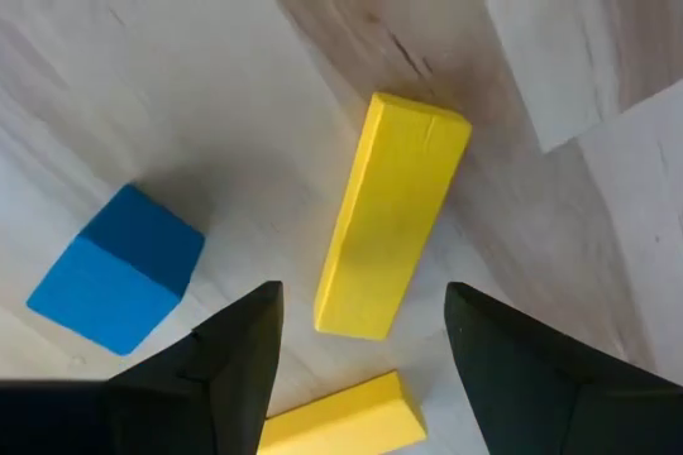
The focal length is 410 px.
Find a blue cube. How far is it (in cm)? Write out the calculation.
Pixel: (116, 285)
Edge pixels: (78, 333), (170, 211)
Apparent span = √((170 - 78)² + (333 - 211)²) = 153 px
Real span ≈ 4.1 cm
Depth = focal length × real span / apparent span = 410 × 4.1 / 153 = 11.0 cm
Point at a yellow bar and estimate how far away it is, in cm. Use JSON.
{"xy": [391, 211], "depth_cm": 10.8}
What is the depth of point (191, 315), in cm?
14.3
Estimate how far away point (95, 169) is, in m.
0.116
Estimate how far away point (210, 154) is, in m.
0.115
